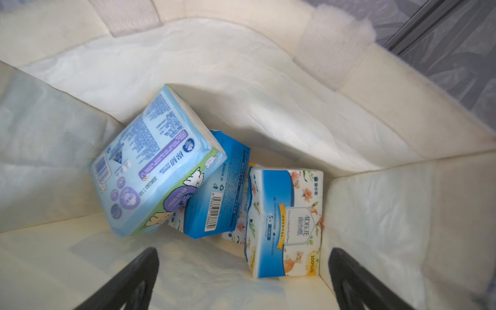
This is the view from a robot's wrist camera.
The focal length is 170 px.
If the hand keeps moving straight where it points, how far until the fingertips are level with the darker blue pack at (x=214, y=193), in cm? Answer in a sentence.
The darker blue pack at (x=214, y=193) is 12.1 centimeters ahead.
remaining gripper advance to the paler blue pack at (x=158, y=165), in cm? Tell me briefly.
About 9.3 centimeters along the axis.
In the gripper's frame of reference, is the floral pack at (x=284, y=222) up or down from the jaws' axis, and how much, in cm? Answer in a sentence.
For the arm to point straight at the floral pack at (x=284, y=222), its up/down shift in the tool frame is 8.0 centimeters down.
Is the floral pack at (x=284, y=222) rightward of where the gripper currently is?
Yep
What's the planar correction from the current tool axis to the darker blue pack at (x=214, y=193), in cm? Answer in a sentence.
To line the gripper up with the darker blue pack at (x=214, y=193) in its own frame, it should move 3.8 centimeters left and 5.5 centimeters down.
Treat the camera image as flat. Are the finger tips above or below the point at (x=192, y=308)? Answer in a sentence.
In the camera image, the finger tips are above the point at (x=192, y=308).
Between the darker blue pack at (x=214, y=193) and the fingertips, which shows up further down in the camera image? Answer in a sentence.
The fingertips are further down in the camera image.
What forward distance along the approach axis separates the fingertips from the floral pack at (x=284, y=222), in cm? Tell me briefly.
Roughly 9.9 centimeters.
